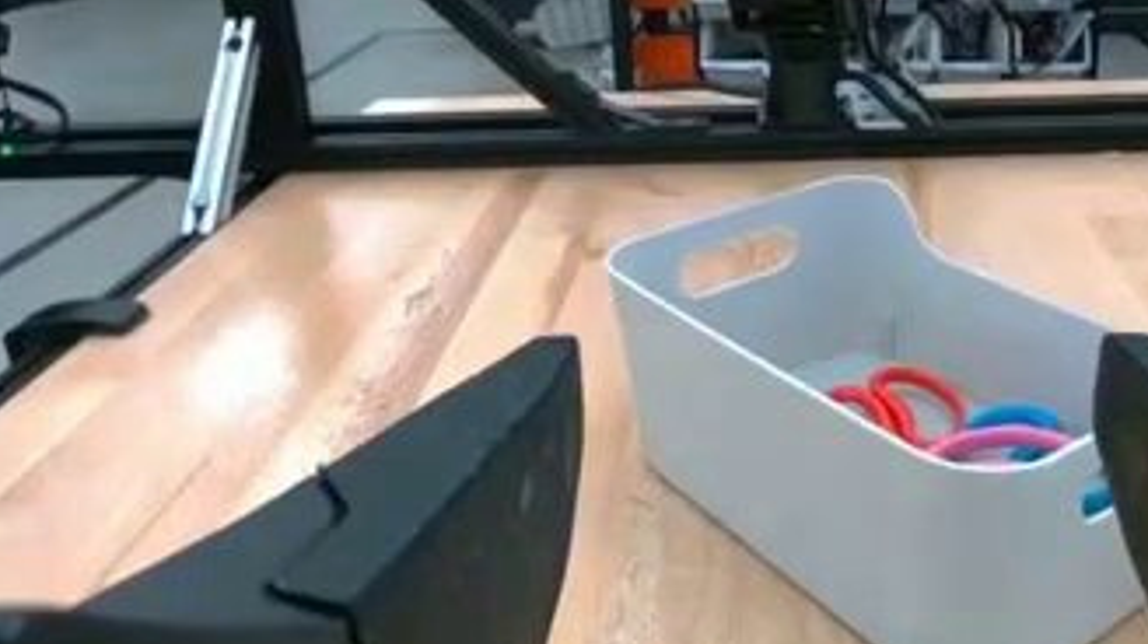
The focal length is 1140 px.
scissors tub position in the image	775,477
